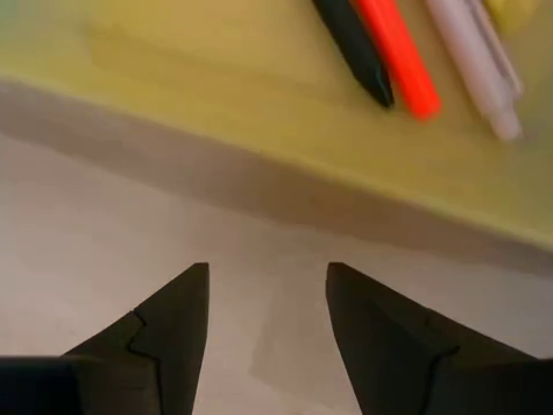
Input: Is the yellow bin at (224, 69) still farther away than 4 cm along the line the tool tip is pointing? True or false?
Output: True
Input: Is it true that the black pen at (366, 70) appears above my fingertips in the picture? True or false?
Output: True
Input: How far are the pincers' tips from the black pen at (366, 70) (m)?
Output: 0.077
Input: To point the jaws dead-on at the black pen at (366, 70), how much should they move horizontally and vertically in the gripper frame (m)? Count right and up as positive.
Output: (0.033, 0.055)
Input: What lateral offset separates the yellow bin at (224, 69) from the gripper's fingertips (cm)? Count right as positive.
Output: -1.7
